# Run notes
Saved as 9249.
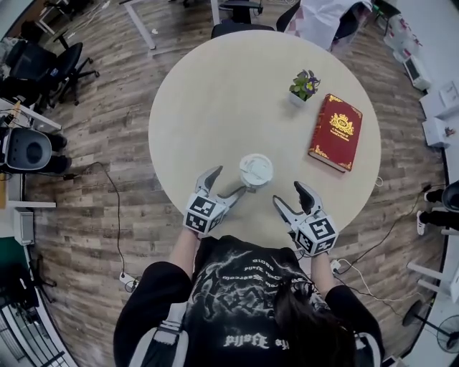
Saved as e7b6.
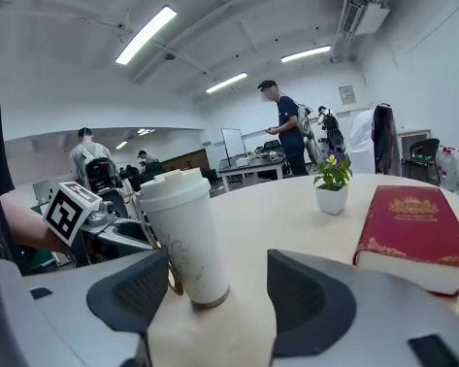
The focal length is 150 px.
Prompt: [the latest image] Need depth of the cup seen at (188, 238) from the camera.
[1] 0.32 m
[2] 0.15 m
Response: 2

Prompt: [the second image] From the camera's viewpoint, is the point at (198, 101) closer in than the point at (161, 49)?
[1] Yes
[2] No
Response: 2

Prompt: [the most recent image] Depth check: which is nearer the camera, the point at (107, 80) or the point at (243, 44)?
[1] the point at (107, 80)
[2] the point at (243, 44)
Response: 1

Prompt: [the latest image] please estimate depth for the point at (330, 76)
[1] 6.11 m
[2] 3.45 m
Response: 2

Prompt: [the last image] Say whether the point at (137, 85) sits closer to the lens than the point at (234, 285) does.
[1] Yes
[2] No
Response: 2

